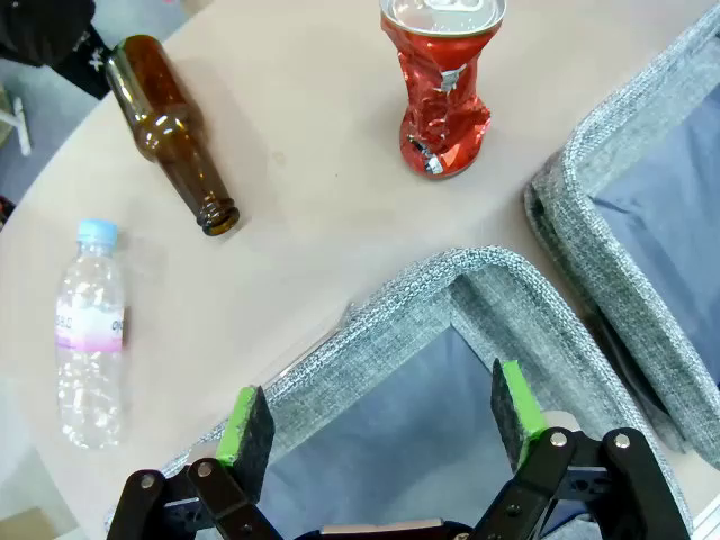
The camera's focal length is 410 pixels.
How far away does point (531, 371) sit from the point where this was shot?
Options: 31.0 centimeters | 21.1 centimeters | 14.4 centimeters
21.1 centimeters
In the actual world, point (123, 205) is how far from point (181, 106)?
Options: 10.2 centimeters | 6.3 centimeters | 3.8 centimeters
10.2 centimeters
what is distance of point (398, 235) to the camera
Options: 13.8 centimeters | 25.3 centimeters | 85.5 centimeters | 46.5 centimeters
25.3 centimeters
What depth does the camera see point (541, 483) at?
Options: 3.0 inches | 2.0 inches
3.0 inches
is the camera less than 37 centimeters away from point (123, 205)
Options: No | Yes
Yes
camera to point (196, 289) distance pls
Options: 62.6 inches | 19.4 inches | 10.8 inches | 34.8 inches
10.8 inches
